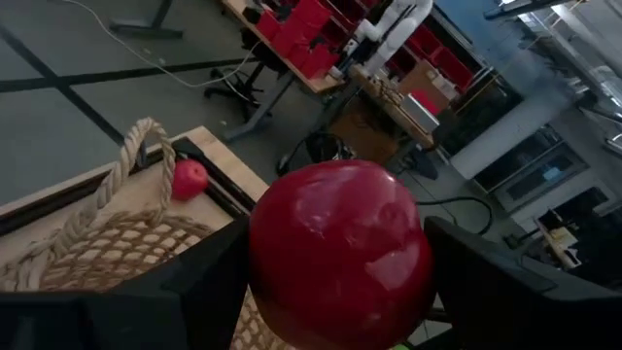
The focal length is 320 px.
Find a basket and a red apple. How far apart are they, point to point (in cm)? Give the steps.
Basket: at (109, 242), depth ≈ 31.5 cm
Red apple: at (190, 178), depth ≈ 46.5 cm
Gap in the image plane ≈ 6.9 cm
Depth gap = 46.5 - 31.5 = 15.0 cm
Total distance = sqrt(gap in the image plane^2 + depth gap^2) = sqrt(6.9^2 + 15.0^2) = 16.5 cm
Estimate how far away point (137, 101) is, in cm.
208.2
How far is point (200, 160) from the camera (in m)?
0.53
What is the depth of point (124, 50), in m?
2.37
